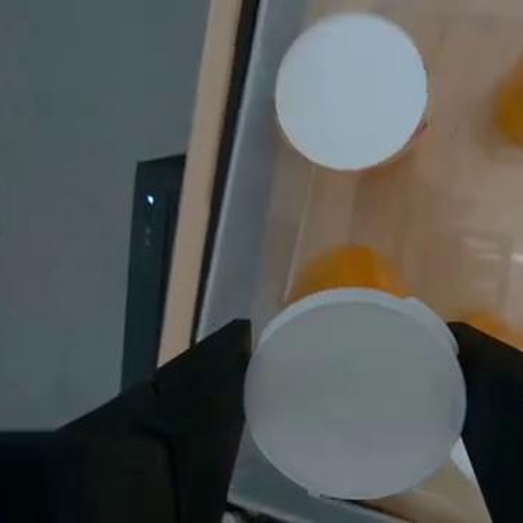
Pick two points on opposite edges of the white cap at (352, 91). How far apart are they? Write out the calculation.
True size ~ 4.1 cm
Edges: (276, 91), (426, 91)
Apparent size = 426 - 276 = 150 px
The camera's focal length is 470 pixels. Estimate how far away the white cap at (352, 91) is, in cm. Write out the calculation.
Depth = focal length * true size / apparent size = 470 * 4.1 / 150 = 12.8 cm
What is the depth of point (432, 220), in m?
0.197
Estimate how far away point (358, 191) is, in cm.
20.0
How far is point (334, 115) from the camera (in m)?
0.130
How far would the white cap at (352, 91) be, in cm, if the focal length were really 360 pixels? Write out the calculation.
Depth = focal length * true size / apparent size = 360 * 4.1 / 150 = 9.8 cm
